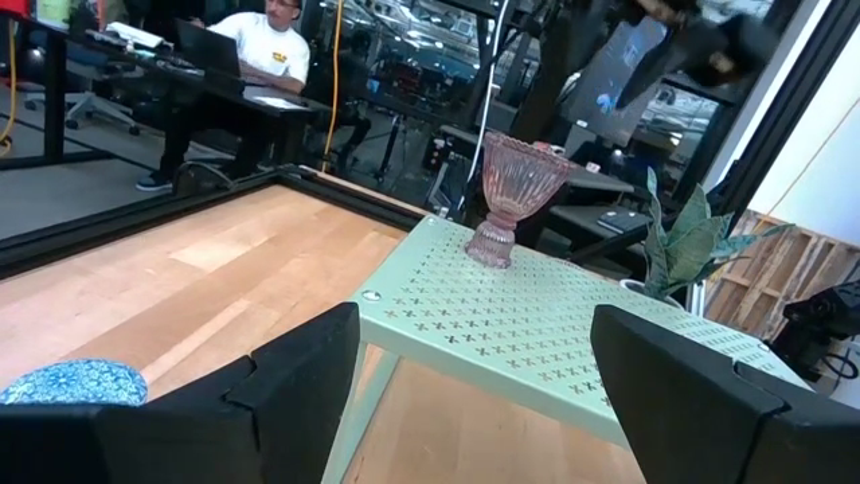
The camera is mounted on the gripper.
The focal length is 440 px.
fingertips—the pink stemmed holder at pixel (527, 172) distance? Answer in cm. No need to be exact.
Roughly 20 cm.
which direction should the robot hand go, and how much, to face the pale green perforated rectangular board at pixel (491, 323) straight on
Answer in cm. No need to be exact.
Right by 2 cm / down by 7 cm.
Advance the TCP 20 cm along its approach direction: would it remain short of the pale green perforated rectangular board? Answer yes or no.
No.
